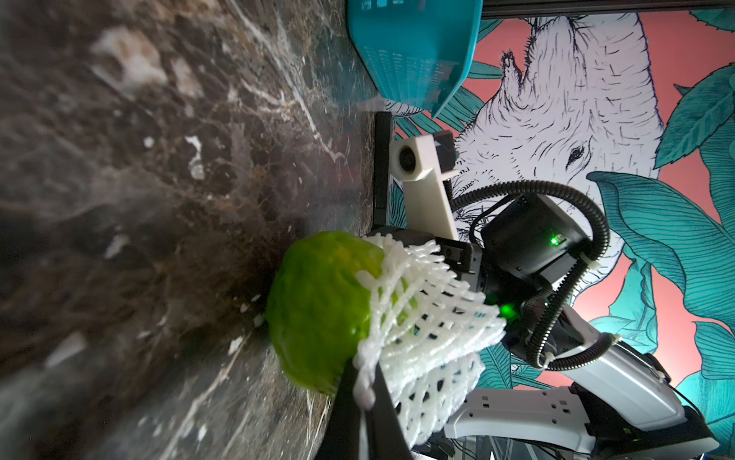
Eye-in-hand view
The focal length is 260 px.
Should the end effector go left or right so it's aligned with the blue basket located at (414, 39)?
right
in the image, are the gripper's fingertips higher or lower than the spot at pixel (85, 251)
lower
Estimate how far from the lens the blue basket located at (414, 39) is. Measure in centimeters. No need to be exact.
21
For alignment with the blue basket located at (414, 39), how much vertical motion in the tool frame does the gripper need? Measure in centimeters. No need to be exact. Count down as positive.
-12
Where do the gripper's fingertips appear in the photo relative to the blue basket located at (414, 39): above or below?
below
